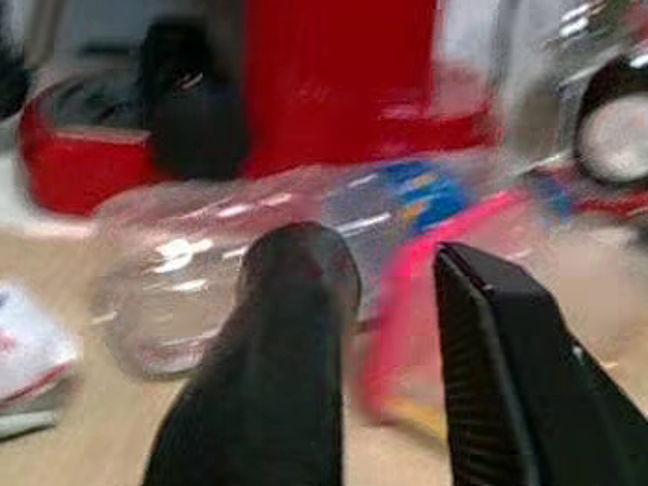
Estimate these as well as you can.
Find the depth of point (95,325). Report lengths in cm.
roughly 30.0 centimetres
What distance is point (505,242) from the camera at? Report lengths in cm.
roughly 26.8 centimetres
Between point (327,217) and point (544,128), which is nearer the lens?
point (327,217)
